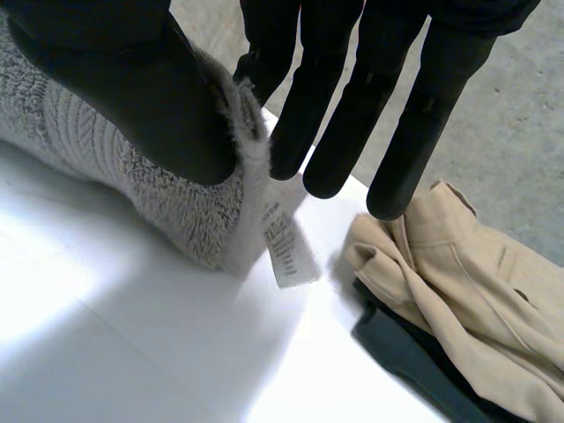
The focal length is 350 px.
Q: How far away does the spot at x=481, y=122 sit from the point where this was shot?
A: About 56 centimeters.
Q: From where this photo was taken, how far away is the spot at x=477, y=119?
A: About 56 centimeters.
